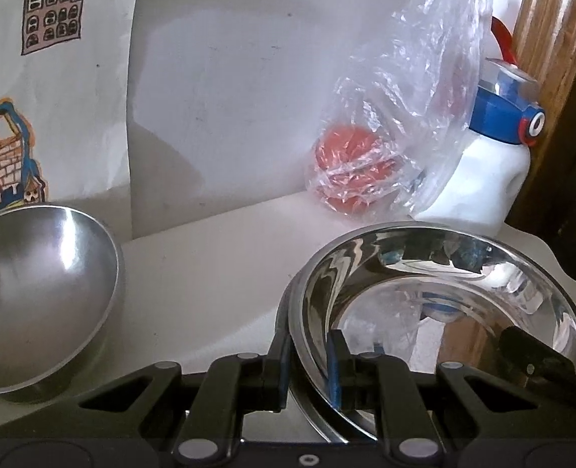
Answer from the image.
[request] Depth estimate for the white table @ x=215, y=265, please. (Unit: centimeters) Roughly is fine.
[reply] approximately 25 centimeters
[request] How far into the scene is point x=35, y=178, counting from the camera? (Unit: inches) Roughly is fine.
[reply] approximately 8 inches
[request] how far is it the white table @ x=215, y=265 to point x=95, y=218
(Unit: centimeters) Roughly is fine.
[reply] approximately 9 centimeters
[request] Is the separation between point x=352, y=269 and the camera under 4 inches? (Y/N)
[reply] N
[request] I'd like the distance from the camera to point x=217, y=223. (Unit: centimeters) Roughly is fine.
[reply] approximately 29 centimeters
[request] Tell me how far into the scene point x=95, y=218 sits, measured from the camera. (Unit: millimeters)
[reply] approximately 195 millimeters
